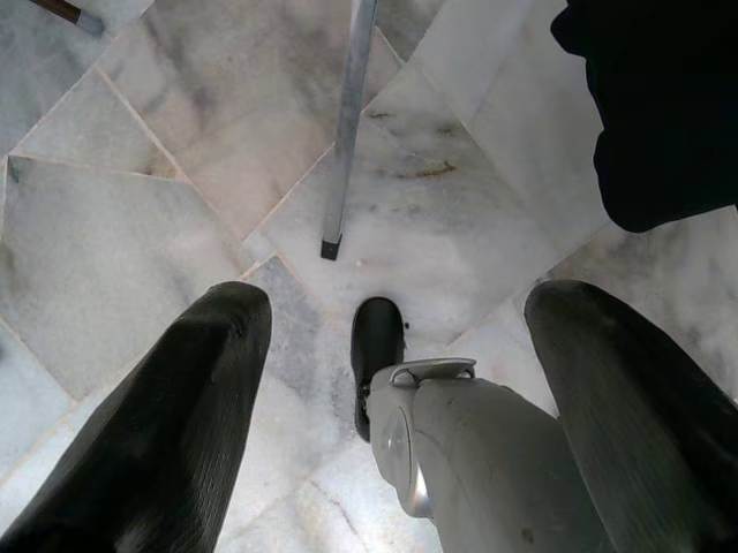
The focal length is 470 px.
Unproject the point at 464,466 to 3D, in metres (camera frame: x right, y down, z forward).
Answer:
(0.038, 0.083, 0.201)

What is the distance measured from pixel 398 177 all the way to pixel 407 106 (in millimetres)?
100

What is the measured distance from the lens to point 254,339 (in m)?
0.09

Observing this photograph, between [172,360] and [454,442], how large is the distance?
178 mm

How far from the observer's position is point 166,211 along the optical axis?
62.5cm

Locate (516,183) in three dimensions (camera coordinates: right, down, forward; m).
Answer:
(0.195, -0.127, 0.651)

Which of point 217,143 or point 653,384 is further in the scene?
point 217,143

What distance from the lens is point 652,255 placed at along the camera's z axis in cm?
66.1

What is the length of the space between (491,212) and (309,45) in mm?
339

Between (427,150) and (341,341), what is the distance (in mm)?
288

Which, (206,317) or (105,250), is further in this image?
(105,250)

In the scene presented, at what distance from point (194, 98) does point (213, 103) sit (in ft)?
0.09

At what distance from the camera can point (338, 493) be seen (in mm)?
632

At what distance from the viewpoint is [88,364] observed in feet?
2.03

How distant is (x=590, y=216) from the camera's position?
656mm

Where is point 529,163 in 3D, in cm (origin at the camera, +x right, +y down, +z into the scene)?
(21.5, -15.7, 65.2)

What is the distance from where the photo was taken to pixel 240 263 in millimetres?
628

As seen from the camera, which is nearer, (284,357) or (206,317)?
(206,317)

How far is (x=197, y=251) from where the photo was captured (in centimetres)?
62.6

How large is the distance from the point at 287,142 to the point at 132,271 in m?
0.27

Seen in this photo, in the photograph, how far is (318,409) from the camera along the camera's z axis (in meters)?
0.63
